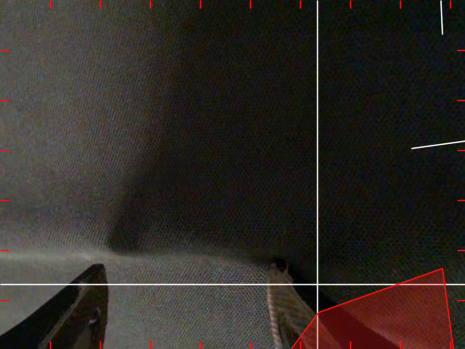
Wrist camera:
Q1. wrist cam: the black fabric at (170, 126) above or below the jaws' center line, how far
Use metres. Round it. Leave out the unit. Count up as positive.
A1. 0.05

